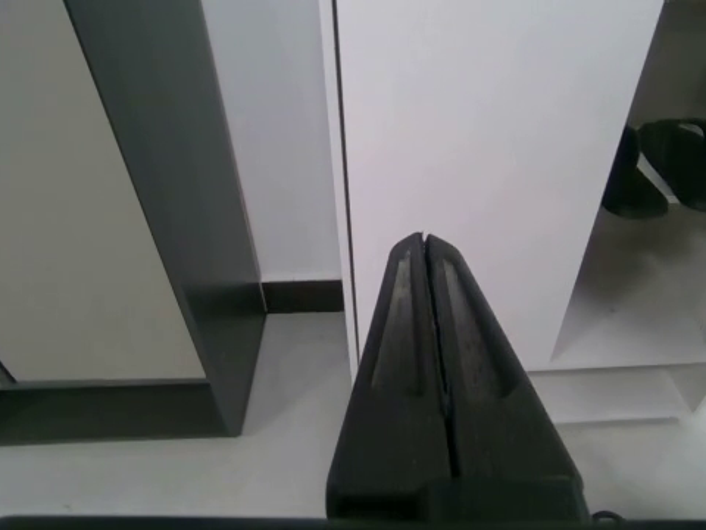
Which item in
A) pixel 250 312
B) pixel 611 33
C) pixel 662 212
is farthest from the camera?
pixel 250 312

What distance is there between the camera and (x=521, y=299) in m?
0.512

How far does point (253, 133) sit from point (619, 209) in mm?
464

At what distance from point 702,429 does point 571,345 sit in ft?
0.799

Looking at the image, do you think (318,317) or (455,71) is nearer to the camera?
(455,71)

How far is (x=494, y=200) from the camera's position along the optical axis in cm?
43.6

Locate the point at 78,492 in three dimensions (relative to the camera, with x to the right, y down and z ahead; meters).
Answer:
(-0.353, 0.293, 0.646)

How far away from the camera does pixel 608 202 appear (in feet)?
1.573

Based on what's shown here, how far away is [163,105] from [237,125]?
195 mm

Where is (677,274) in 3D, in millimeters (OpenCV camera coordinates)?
(453, 13, 655)

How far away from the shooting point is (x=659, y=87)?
1.983 feet

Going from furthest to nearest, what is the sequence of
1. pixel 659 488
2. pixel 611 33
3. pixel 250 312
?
pixel 250 312 > pixel 659 488 > pixel 611 33

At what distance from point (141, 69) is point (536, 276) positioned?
1.363 feet

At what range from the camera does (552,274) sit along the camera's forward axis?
0.491 meters

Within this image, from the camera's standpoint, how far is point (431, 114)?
0.386 metres

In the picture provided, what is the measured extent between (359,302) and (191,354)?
0.207 meters

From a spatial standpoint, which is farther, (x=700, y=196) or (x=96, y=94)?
(x=700, y=196)

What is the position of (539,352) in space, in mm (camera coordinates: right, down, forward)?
(220, 104, 567)

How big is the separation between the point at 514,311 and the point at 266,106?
0.407 metres

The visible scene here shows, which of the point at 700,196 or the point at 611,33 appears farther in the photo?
the point at 700,196

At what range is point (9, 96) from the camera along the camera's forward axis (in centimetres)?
38.5

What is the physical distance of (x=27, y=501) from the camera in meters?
0.642

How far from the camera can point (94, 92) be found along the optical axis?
1.239 feet
